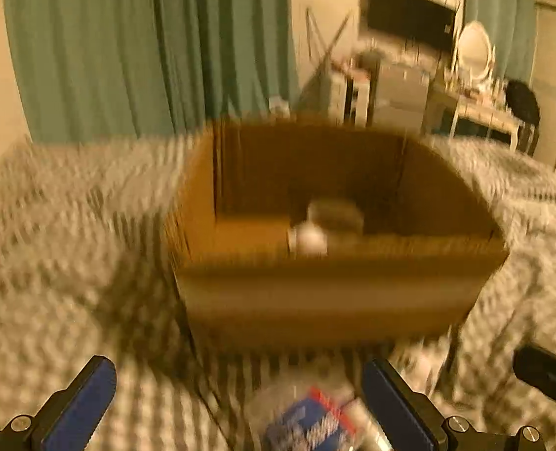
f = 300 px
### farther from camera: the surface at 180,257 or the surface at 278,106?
surface at 278,106

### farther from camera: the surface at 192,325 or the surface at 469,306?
surface at 469,306

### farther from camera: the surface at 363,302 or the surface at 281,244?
surface at 281,244

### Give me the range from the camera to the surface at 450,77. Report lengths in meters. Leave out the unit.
1.847

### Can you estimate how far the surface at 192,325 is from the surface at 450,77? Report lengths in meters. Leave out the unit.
2.491

